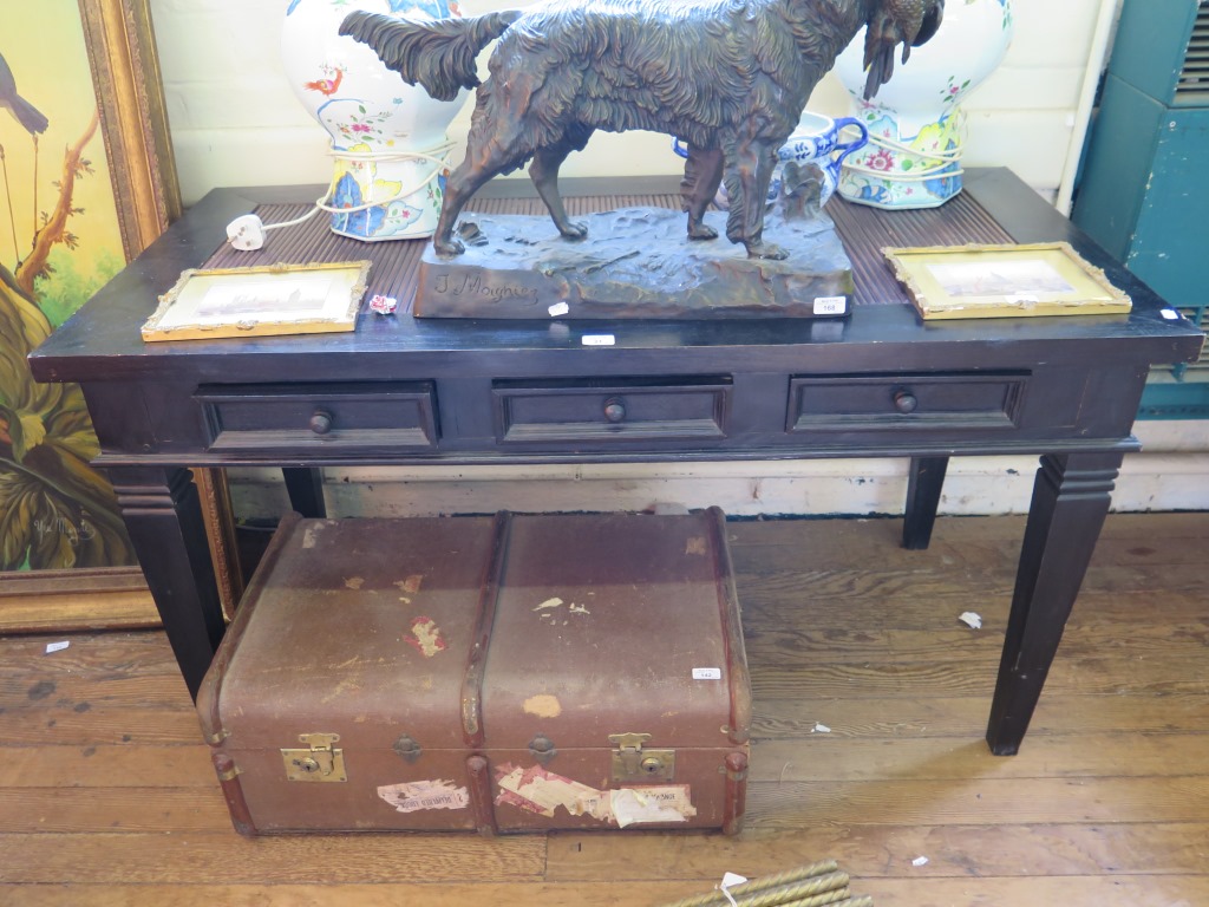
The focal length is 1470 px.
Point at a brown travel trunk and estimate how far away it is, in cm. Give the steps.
Location: (483, 678)
Endpoints: (202, 693), (744, 664)
Size in the image = √((744 - 202)² + (693 - 664)²) = 543 px
Real size ≈ 73.0 cm
Depth = focal length × real size / size in the image = 1470 × 73.0 / 543 = 197.6 cm
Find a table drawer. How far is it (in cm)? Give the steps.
Location: (904, 402)
Endpoints: (791, 404), (1023, 399)
Size in the image = √((1023 - 791)² + (404 - 399)²) = 232 px
Real size ≈ 28.5 cm
Depth = focal length × real size / size in the image = 1470 × 28.5 / 232 = 180.6 cm
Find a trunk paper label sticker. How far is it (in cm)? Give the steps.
Location: (593, 800)
Endpoints: (496, 783), (694, 811)
Size in the image = √((694 - 496)² + (811 - 783)²) = 200 px
Real size ≈ 27.2 cm
Depth = focal length × real size / size in the image = 1470 × 27.2 / 200 = 199.9 cm
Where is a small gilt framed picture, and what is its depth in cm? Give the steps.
Location: (1004, 282)
Endpoints: (895, 272), (1126, 297)
Size in the image = √((1126 - 895)² + (297 - 272)²) = 232 px
Real size ≈ 29.3 cm
Depth = focal length × real size / size in the image = 1470 × 29.3 / 232 = 185.7 cm
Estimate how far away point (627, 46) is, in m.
1.743
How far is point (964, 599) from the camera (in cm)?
248.3
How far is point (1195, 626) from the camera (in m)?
2.400
